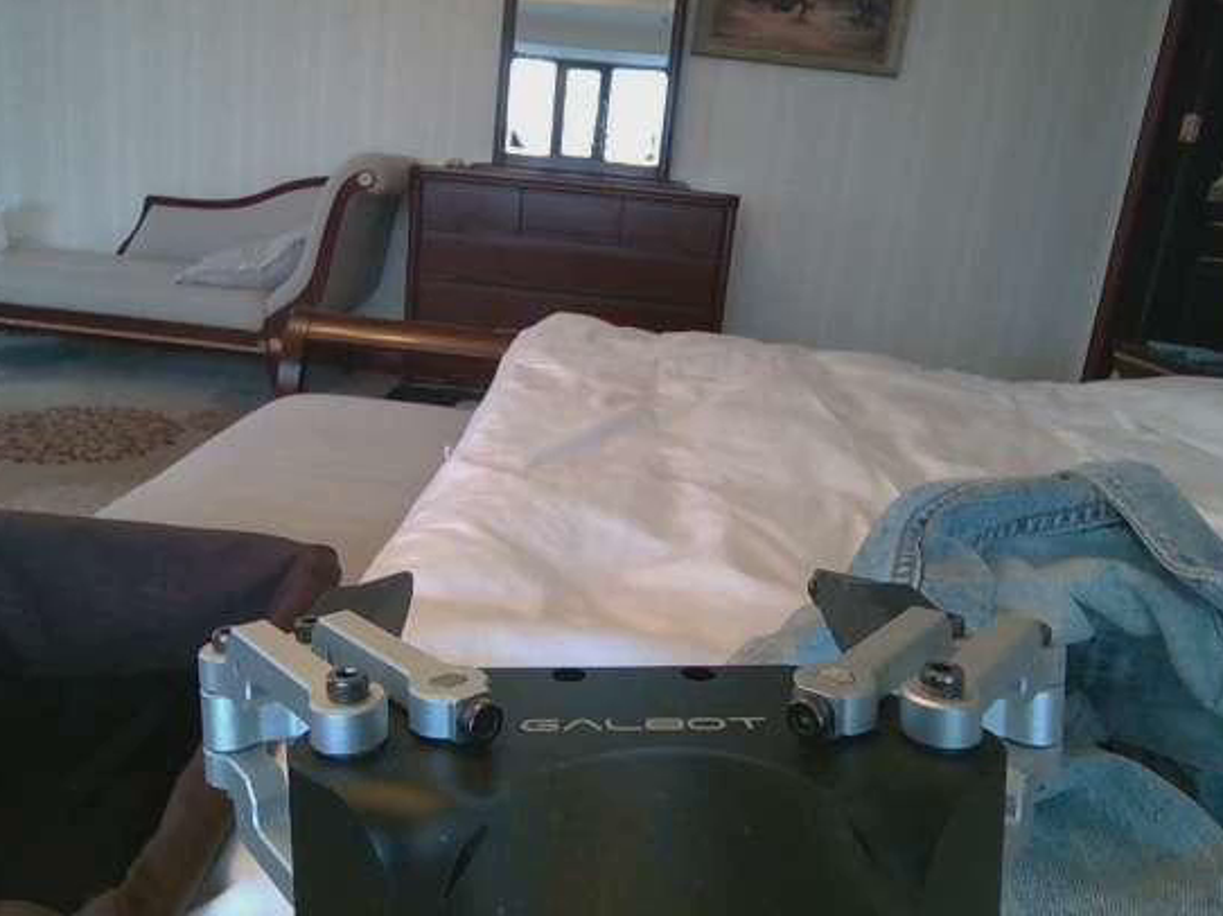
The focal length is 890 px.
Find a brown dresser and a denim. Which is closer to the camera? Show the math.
Brown dresser: at (511, 249), depth ≈ 321.5 cm
Denim: at (1093, 549), depth ≈ 36.6 cm
Compare the depths: 36.6 < 321.5
Closer to the camera: denim
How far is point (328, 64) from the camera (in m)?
3.574
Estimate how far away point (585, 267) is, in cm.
322.0
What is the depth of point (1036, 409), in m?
1.479
